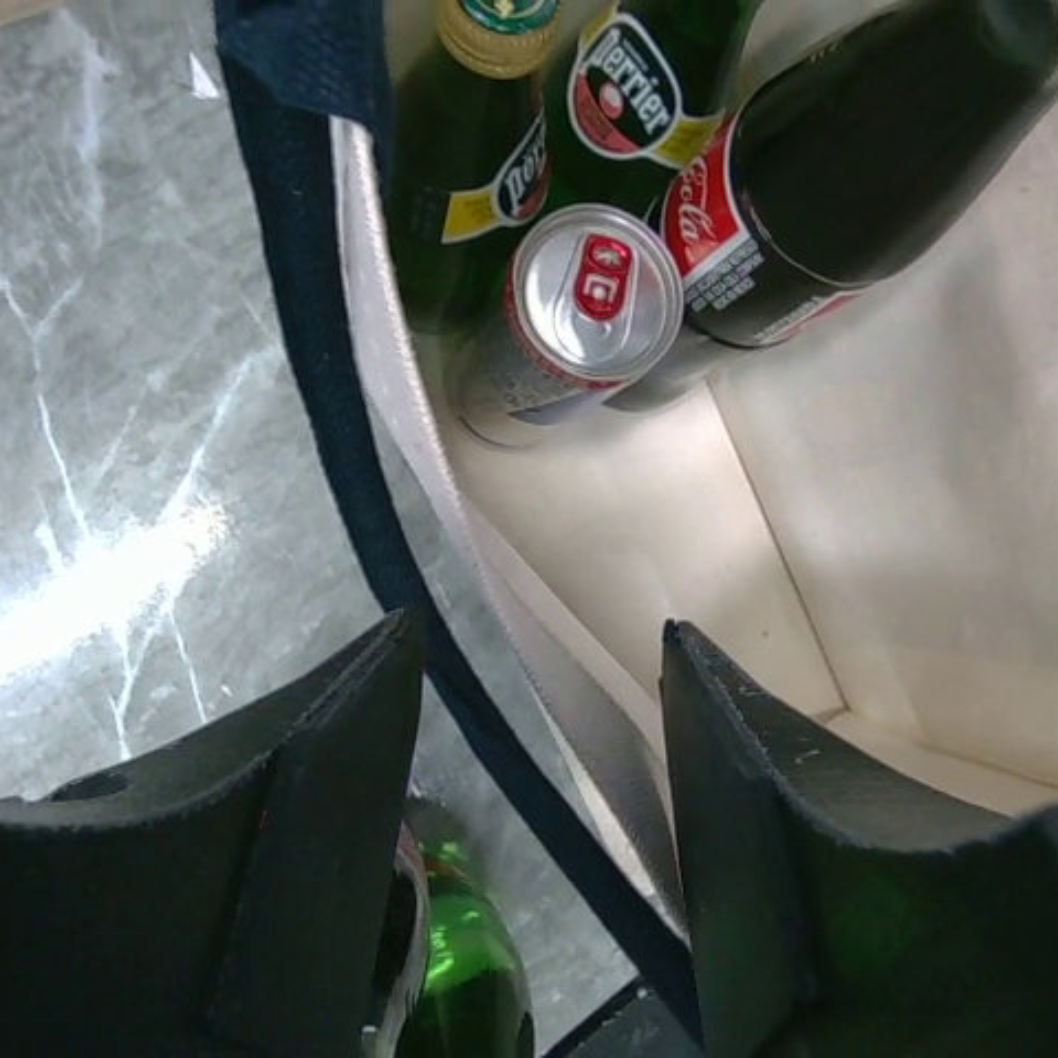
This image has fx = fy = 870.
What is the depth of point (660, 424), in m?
0.39
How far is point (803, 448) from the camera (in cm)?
36.5
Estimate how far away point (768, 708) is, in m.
0.10
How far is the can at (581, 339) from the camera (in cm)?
24.9
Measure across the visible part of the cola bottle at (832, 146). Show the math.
Physical span ≈ 5.7 cm
Opposite edges: (768, 83), (932, 246)
Span in pixels = sqrt((932 - 768)^2 + (246 - 83)^2) = 231 px
